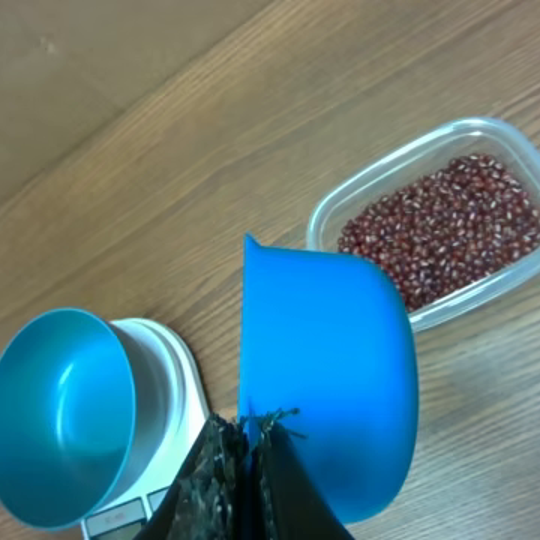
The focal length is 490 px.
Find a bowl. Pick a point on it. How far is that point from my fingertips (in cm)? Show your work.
Where the fingertips would meet: at (255, 446), depth ≈ 9.5 cm
Bowl: at (72, 426), depth ≈ 44.5 cm
Ahead = object depth − fingertip depth = 44.5 − 9.5 = 35.0 cm
Right of the fingertips ≈ -16.9 cm
Down from the fingertips ≈ 11.2 cm
Distance = √(ahead² + right² + down²) = √(35.0² + (-16.9)² + 11.2²) = 40.4 cm
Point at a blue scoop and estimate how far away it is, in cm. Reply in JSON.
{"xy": [329, 366], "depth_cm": 10.7}
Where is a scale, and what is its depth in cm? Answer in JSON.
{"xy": [126, 512], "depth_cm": 42.2}
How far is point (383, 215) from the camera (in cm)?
36.1
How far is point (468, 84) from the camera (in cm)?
40.3
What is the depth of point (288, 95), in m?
0.48
